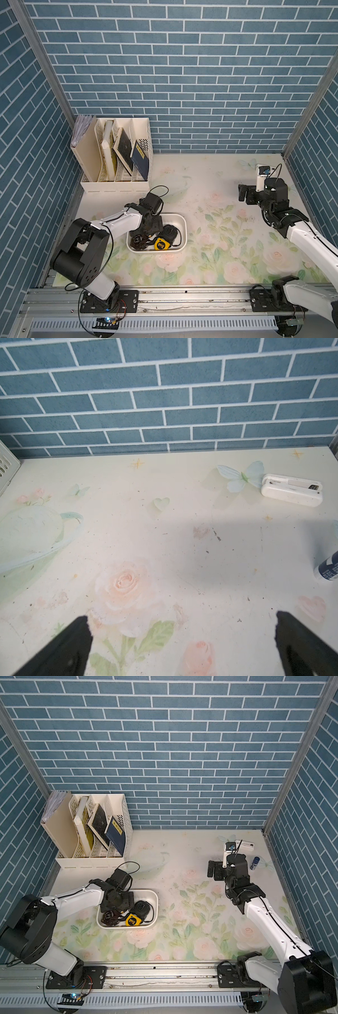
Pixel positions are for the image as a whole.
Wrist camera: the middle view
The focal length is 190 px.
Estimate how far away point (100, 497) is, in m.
0.422
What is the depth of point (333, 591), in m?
0.285
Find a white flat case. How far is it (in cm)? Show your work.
Location: (291, 490)
Edges: (290, 502), (294, 477)
Span in the image = sqrt((294 - 290)**2 + (502 - 477)**2) = 25 px
Real span ~ 4.7 cm
Distance from the camera = focal length * real span / span in the image = 190 * 4.7 / 25 = 35.7 cm
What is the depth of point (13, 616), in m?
0.295
